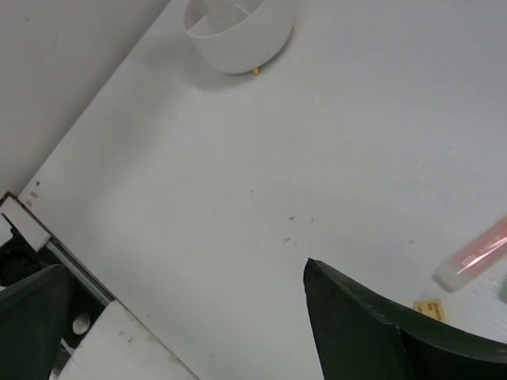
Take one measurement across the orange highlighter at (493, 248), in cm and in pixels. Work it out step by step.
True size ≈ 2.4 cm
Opposite edges: (483, 234), (500, 257)
Size in pixels = √((500 - 483)² + (257 - 234)²) = 29 px
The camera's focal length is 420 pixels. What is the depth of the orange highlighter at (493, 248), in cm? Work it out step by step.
Depth = focal length × true size / size in pixels = 420 × 2.4 / 29 = 34.8 cm
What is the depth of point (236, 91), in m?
0.626
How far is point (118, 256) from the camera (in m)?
0.594
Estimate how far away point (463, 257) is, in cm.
37.0
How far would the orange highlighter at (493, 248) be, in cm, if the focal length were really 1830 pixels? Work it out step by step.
Depth = focal length × true size / size in pixels = 1830 × 2.4 / 29 = 151.4 cm
